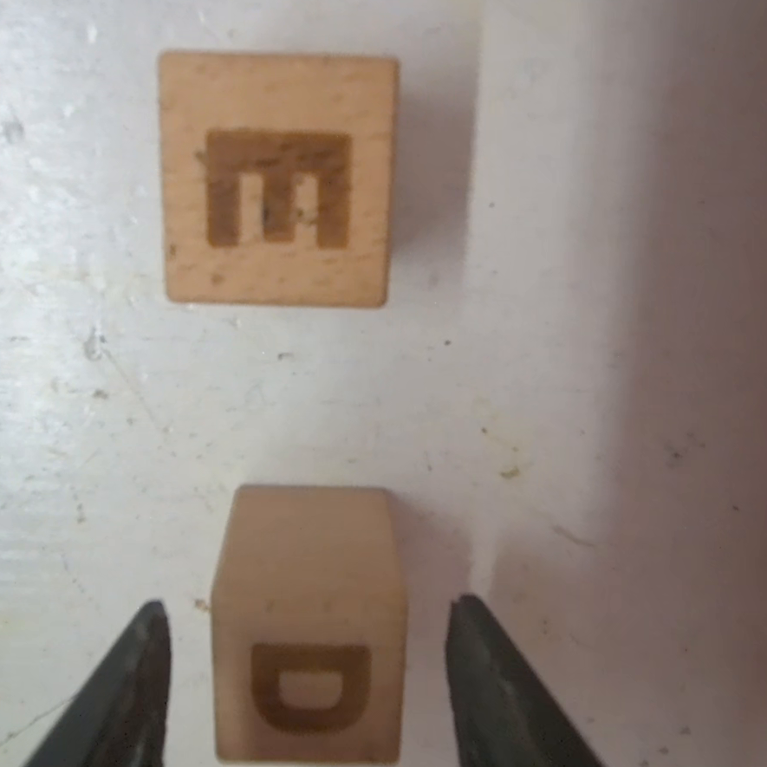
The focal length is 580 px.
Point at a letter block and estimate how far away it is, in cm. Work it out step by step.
Pixel: (306, 591)
Opposite edges: (211, 623), (405, 626)
Span in the image = sqrt((405 - 211)^2 + (626 - 623)^2) = 194 px
Actual span ≈ 2.9 cm
Depth = focal length * actual span / span in the image = 580 * 2.9 / 194 = 8.7 cm
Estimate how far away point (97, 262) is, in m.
0.107
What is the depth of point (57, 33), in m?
0.099
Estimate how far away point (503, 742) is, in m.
0.070
